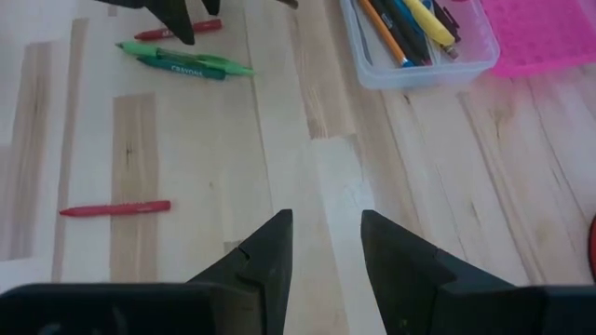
lateral correction for the red pencil near (208, 26) (centimetres; positive means right):
-10.6
distance from camera to the red pen near (154, 206) (centimetres):
25.2
approach-axis distance from the gripper tips to the red pencil near (208, 26) (centimetres):
24.9
